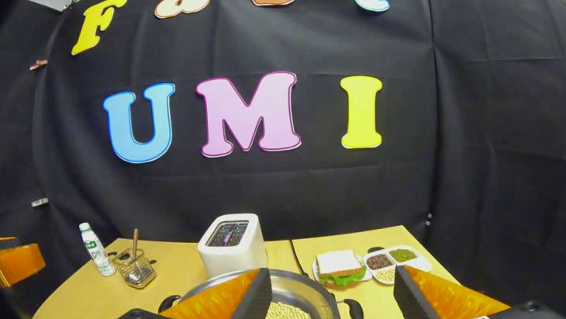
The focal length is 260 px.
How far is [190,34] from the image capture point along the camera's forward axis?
0.81 meters

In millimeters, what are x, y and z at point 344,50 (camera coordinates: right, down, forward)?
(216, -469, 845)

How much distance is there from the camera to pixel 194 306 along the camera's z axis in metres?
0.09

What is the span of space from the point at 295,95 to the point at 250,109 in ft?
0.56

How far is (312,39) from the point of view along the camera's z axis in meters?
0.83

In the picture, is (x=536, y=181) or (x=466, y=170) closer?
(x=536, y=181)

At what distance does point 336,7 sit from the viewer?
0.81 meters

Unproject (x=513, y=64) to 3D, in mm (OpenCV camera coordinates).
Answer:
(752, -384, 508)

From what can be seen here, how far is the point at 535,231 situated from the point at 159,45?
5.193 ft

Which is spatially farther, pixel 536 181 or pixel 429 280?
pixel 536 181

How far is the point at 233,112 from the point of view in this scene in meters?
0.87

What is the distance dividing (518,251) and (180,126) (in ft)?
4.45

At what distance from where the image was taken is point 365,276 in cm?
51.7

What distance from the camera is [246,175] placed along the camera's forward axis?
0.91 metres

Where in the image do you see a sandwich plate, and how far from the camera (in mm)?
(340, 266), 536 mm

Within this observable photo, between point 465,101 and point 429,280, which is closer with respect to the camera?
point 429,280

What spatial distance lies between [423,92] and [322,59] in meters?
0.45

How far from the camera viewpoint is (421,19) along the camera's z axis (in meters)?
0.82
